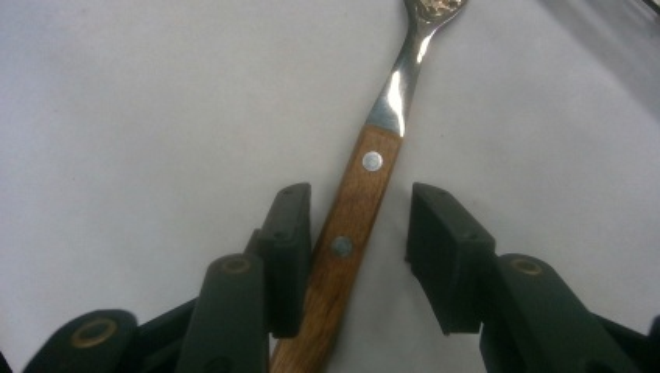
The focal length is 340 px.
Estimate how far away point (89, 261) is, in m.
0.116
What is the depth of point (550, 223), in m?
0.109
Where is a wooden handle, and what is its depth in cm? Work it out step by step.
Location: (301, 353)
Opposite edges: (317, 246), (360, 263)
Size in pixels = √((360 - 317)² + (263 - 246)²) = 46 px
Actual size ≈ 1.4 cm
Distance from the camera = focal length × actual size / size in pixels = 340 × 1.4 / 46 = 10.3 cm
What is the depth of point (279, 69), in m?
0.120
